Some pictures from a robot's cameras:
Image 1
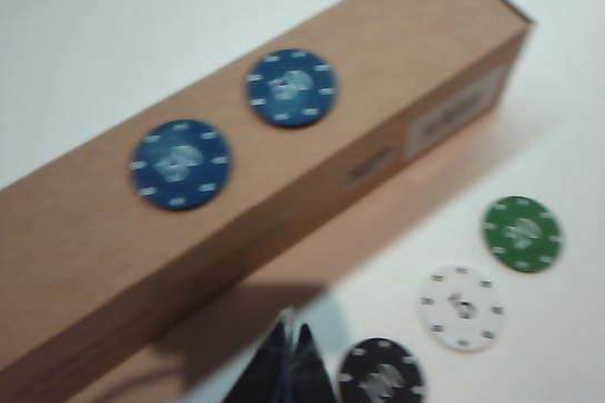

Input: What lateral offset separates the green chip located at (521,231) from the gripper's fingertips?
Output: Close to 10.0 cm to the right.
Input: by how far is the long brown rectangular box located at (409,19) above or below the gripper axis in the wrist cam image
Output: Approximately 1.6 cm up.
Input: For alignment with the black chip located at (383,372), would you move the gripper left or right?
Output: That's right.
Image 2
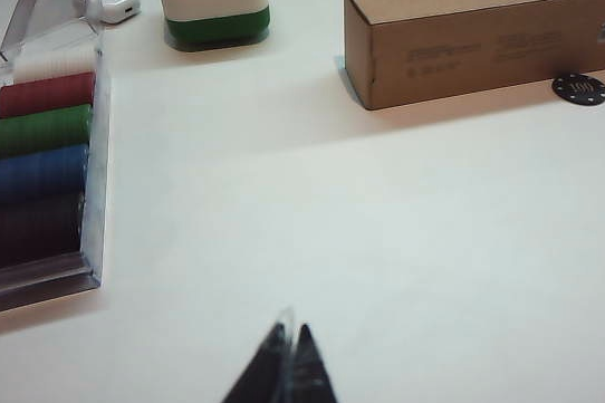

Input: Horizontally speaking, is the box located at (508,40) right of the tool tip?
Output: yes
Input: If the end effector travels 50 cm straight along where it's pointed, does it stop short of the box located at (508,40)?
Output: no
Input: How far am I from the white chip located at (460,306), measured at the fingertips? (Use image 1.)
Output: Around 16.4 cm to the white chip located at (460,306).
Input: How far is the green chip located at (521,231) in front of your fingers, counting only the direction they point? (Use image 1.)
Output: Approx. 13.8 cm.
